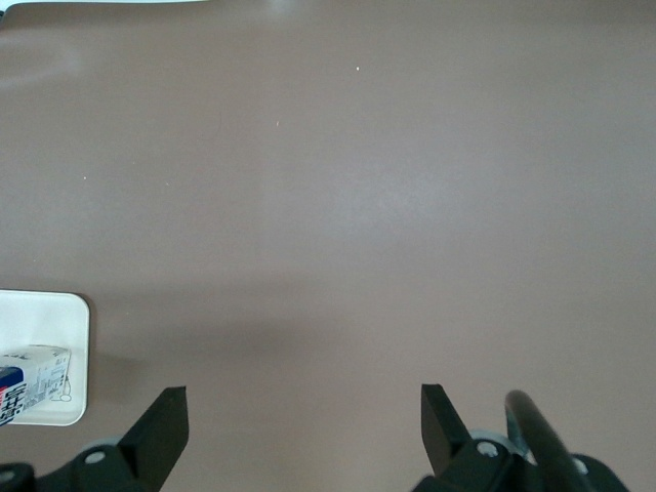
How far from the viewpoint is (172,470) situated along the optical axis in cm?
66.1

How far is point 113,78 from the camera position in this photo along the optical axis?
634mm

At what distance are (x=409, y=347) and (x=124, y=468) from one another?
597 mm

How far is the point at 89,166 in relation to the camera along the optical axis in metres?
0.64

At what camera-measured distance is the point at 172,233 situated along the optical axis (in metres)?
0.65

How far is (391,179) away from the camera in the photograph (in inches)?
25.38

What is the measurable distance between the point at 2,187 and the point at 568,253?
0.93 meters

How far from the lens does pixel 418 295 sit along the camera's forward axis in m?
0.65

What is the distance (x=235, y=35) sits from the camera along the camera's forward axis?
0.63m

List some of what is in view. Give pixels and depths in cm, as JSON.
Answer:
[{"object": "milk", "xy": [31, 382], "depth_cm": 55.5}]

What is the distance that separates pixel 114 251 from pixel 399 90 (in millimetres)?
532

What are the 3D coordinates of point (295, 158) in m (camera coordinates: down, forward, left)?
(-0.144, 0.642, 0.056)

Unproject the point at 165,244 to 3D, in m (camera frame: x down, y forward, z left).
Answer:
(-0.005, 0.645, 0.269)

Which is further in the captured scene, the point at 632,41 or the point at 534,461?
the point at 632,41

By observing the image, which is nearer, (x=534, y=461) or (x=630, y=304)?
(x=534, y=461)

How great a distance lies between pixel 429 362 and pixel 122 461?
612mm

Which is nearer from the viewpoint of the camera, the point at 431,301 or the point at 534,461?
the point at 534,461

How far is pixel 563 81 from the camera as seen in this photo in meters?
0.64
